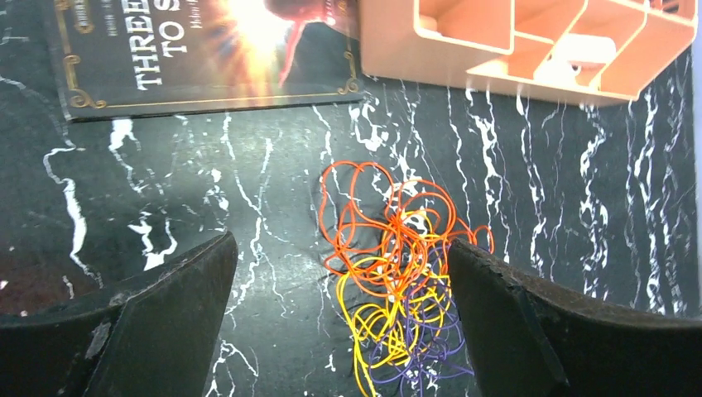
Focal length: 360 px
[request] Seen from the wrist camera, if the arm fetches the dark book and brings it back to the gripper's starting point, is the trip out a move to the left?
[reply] yes
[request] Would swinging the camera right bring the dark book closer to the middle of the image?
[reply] no
